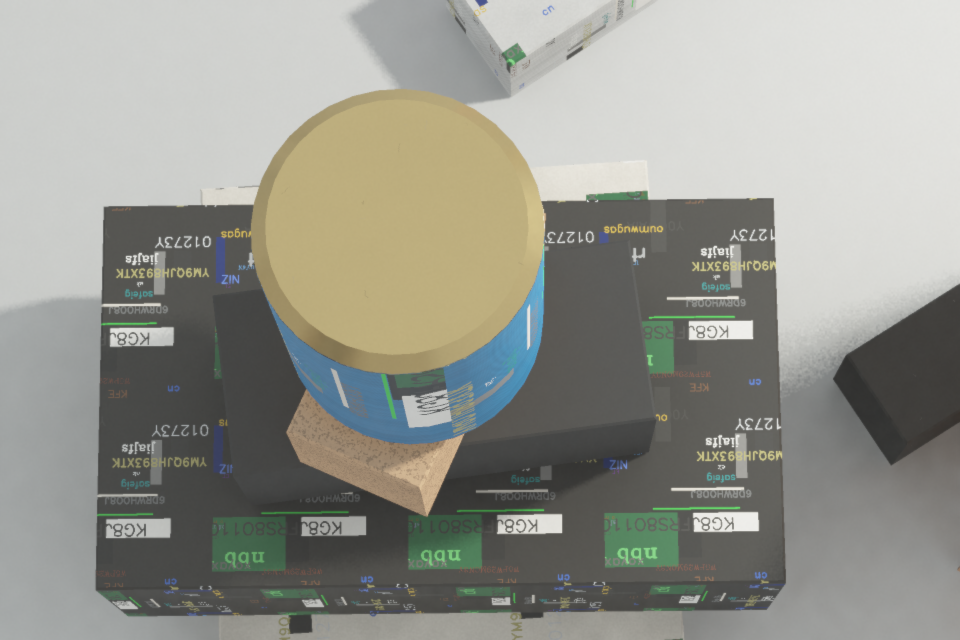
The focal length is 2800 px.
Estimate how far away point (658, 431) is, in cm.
91.2
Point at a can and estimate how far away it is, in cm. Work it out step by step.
Location: (403, 263)
Opposite edges: (255, 267), (543, 267)
Size in pixels = 543 - 255 = 288 px
Physical size ≈ 7.2 cm
Depth = focal length · physical size / size in pixels = 2800 · 7.2 / 288 = 70.0 cm
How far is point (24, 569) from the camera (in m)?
1.011
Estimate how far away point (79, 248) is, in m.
1.037
